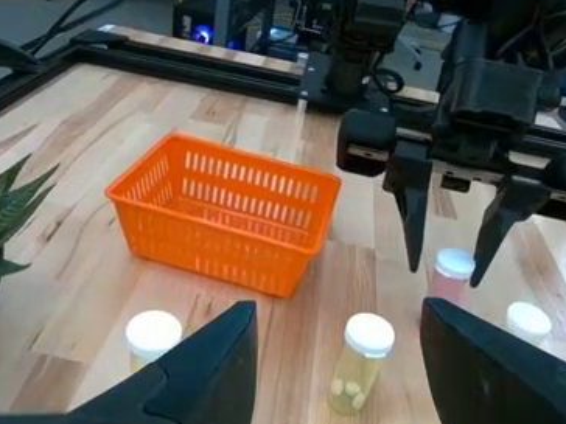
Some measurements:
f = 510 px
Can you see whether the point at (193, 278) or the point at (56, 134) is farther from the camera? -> Looks like the point at (56, 134).
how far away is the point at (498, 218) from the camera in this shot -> I'd estimate 0.334 meters.
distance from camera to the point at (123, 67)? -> It's 0.691 meters away.
